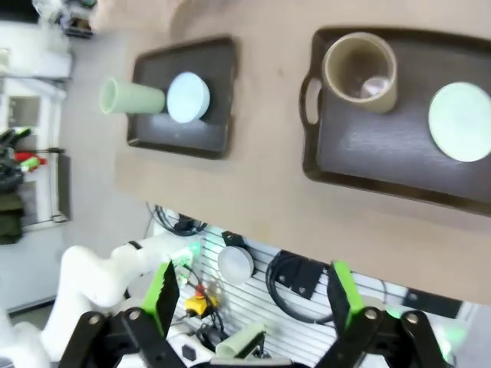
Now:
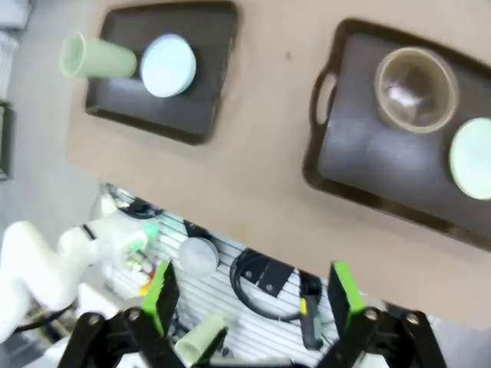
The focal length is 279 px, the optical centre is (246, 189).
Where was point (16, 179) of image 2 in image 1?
[76, 220]
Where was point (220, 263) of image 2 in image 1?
[256, 270]
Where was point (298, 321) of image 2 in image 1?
[332, 323]
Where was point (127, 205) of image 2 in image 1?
[173, 225]
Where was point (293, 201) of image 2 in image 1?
[301, 196]
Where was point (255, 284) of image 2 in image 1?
[289, 288]
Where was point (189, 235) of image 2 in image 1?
[226, 246]
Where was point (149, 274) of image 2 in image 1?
[195, 287]
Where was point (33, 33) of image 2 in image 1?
[77, 83]
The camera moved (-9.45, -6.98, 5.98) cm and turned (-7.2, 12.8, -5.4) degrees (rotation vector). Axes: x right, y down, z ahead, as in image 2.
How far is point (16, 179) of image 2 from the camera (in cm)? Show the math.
In image 1: (76, 220)
Lens distortion: too large to triangulate
Depth by eye ≈ 264.4 cm
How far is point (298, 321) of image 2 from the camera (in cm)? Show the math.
In image 1: (332, 323)
Lens distortion: too large to triangulate
Depth by eye ≈ 67.9 cm
